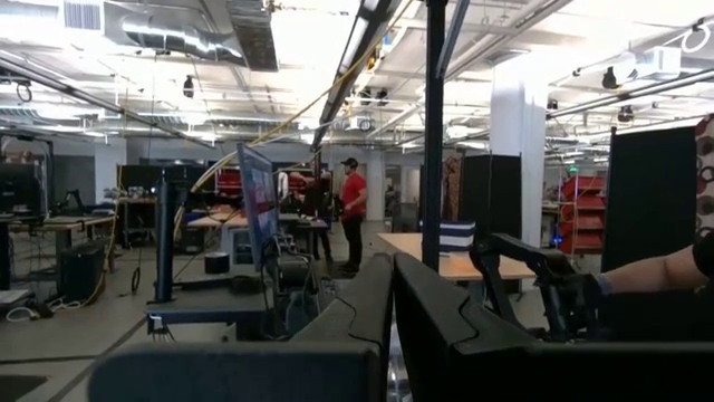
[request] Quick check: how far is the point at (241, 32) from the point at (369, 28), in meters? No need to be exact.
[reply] 1.62m
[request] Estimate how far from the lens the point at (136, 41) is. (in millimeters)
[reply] 3360mm
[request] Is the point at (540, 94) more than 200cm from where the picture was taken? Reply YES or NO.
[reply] YES
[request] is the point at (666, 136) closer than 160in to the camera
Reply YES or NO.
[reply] YES
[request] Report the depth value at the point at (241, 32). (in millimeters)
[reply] 3200mm
